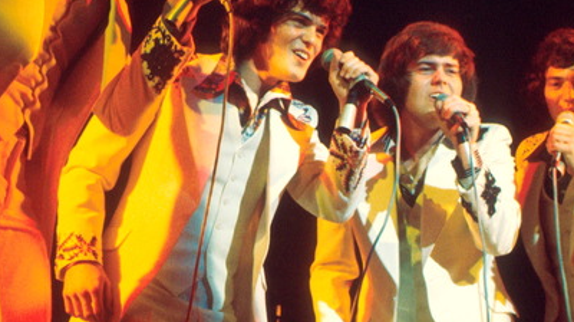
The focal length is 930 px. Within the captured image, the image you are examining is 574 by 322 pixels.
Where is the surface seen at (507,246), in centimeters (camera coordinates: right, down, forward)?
(70, 27, 292)

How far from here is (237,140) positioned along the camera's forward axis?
2.97 m

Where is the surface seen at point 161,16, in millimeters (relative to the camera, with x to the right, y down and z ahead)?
(-374, -434, 2863)

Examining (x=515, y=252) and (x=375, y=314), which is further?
(x=515, y=252)

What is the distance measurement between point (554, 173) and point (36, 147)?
1542 mm

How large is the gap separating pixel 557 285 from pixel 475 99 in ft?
2.85

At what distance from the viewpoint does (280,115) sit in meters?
3.06

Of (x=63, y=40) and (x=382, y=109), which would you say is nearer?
(x=63, y=40)

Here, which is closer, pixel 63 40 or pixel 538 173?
pixel 63 40

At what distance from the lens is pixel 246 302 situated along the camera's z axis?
2.79 metres

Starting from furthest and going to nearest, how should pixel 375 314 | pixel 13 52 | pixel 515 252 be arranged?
1. pixel 515 252
2. pixel 375 314
3. pixel 13 52

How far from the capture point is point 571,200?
3116 millimetres

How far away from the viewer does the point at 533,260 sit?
10.5 feet

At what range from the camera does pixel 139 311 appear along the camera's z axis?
263 centimetres

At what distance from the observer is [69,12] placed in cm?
267

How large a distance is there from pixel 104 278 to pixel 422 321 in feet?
3.25

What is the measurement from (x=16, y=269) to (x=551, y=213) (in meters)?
1.76

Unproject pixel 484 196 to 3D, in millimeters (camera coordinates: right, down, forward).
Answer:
(619, 111, 2887)

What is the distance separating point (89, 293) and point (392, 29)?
178 centimetres

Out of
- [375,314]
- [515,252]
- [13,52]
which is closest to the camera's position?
[13,52]

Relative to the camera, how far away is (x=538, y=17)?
3.88 metres

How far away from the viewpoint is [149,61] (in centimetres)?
284

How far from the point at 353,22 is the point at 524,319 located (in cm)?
138
